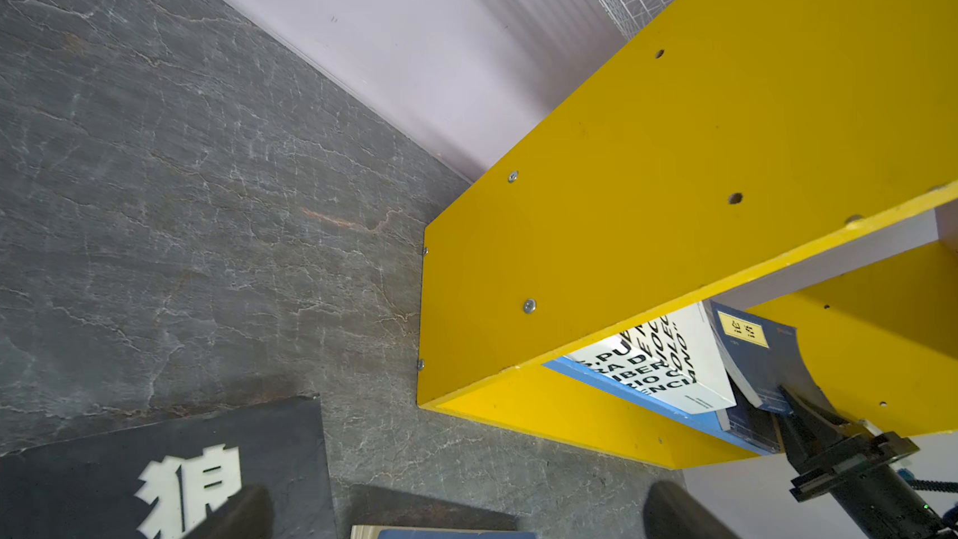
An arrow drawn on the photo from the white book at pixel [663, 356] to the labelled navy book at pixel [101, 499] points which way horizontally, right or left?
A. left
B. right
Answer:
A.
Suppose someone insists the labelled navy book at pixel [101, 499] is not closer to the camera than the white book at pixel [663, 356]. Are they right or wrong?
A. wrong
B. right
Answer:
A.
